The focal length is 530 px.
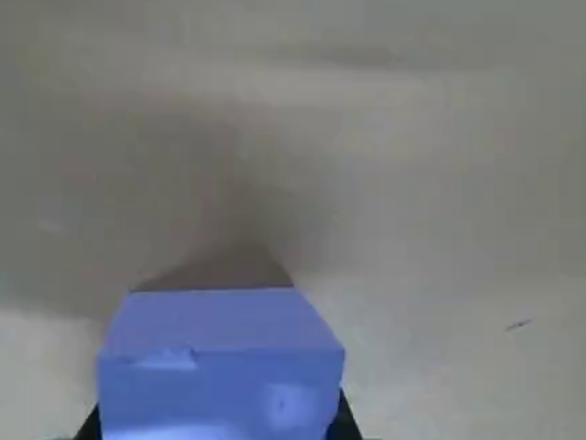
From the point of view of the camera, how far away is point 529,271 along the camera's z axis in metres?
0.203

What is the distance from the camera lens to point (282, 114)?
7.03 inches

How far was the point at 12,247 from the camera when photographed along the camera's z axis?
0.167 metres

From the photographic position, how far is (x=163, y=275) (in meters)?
0.177

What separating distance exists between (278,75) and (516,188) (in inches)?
3.83

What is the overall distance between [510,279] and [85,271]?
0.155 metres

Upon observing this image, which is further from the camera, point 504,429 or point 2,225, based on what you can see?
point 504,429

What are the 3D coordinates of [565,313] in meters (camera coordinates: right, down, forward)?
(0.105, 0.036, 0.209)

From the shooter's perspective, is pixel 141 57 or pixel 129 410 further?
pixel 141 57

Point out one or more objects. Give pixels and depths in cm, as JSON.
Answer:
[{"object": "purple block", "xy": [218, 367], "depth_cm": 12.1}]

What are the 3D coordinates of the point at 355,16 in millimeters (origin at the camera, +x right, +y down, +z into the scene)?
(21, -69, 179)

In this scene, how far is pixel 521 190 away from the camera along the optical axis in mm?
199

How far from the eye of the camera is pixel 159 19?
0.548 ft

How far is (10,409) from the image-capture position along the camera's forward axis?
0.172 metres

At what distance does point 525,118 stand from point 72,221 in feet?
0.538

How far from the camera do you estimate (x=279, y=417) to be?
0.409 feet

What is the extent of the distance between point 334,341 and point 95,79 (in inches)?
4.39
